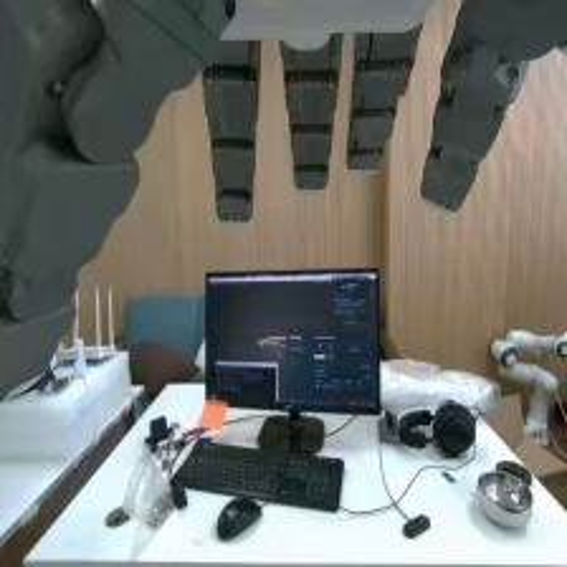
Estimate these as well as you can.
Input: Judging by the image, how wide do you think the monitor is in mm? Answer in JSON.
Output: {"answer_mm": 523}
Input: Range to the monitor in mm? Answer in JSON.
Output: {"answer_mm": 1059}
